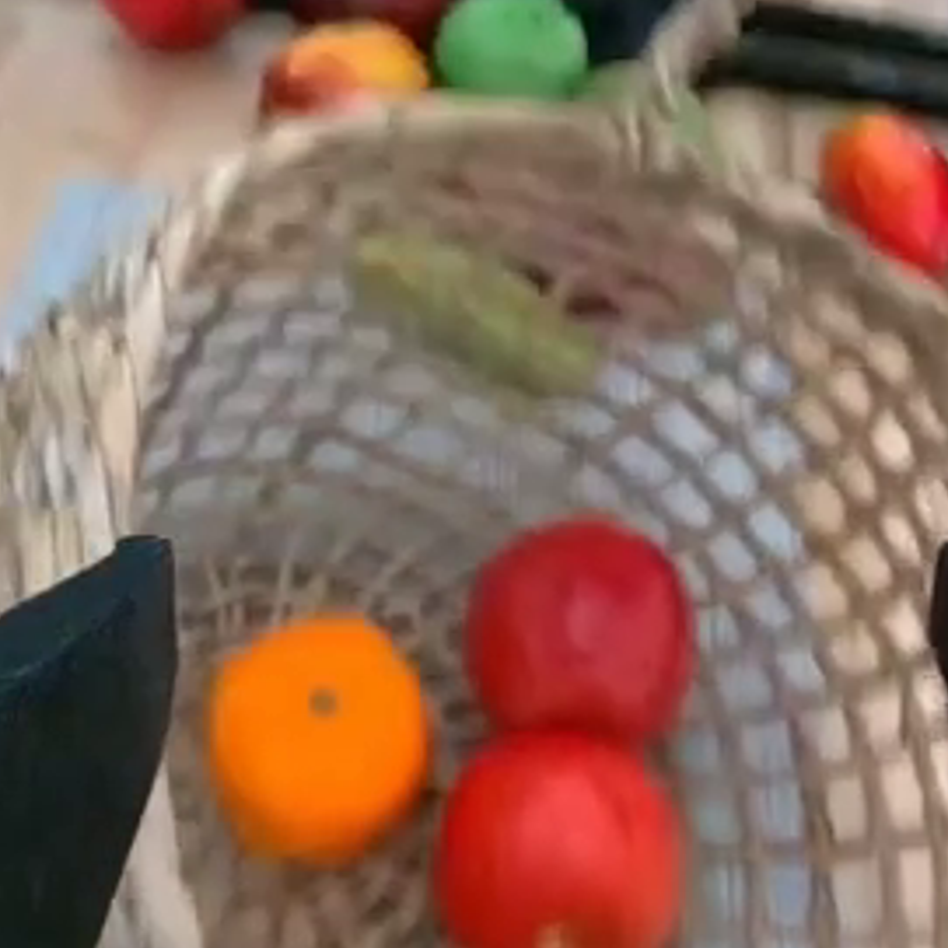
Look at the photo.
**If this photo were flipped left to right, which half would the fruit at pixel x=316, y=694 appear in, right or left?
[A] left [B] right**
[B] right

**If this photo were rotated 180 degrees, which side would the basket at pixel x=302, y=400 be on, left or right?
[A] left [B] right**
[B] right

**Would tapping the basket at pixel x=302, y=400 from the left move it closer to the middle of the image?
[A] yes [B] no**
[A] yes

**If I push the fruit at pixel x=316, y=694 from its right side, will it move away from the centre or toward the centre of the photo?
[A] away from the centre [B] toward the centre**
[A] away from the centre

